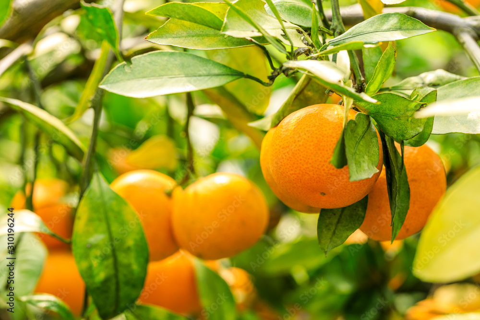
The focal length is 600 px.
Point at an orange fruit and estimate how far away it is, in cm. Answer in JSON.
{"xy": [315, 158], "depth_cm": 30.7}
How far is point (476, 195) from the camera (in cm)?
27.4
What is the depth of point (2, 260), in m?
0.427
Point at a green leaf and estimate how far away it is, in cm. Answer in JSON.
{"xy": [167, 75], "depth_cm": 33.8}
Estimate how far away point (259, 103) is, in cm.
48.3
